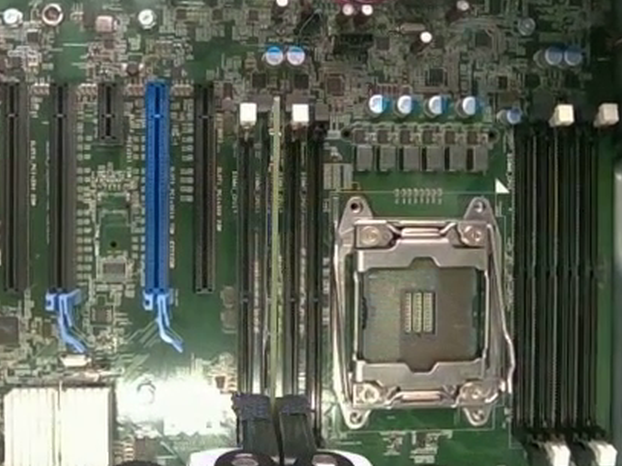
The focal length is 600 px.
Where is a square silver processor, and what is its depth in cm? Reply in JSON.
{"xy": [417, 281], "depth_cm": 26.9}
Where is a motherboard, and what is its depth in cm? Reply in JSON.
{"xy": [173, 202], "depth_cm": 26.8}
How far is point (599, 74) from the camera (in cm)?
27.7
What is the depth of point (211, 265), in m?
0.264
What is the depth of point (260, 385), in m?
0.267
